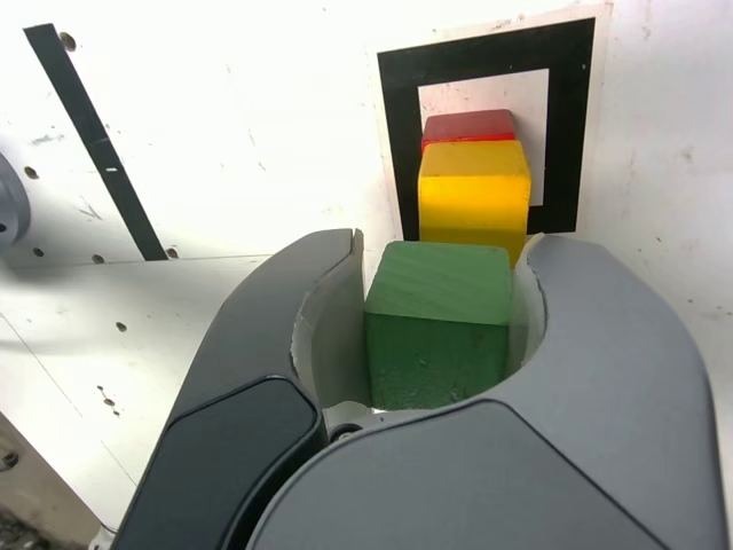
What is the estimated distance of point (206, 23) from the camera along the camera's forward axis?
0.22 m

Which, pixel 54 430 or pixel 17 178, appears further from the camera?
pixel 54 430

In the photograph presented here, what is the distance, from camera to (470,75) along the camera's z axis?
8.45 inches

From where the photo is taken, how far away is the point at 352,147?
246 mm

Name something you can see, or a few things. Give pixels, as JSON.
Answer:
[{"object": "green cube", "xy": [438, 322]}]

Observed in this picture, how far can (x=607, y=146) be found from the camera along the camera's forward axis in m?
0.22

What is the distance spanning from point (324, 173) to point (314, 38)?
2.75 inches

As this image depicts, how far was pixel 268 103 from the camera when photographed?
0.788 feet

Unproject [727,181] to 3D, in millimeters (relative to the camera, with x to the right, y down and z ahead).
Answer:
(182, -47, 220)

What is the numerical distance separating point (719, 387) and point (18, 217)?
1.606 feet

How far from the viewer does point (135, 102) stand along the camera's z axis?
9.97 inches

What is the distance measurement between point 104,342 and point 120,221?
0.14 m

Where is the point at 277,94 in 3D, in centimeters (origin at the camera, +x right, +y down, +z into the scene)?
(-4.5, -9.6, 23.7)

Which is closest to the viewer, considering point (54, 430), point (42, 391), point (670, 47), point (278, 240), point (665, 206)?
point (670, 47)

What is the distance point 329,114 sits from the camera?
23.8 cm

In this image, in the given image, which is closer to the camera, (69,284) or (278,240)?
(278,240)

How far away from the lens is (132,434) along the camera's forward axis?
18.26 inches

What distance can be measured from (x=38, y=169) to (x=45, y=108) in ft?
0.15
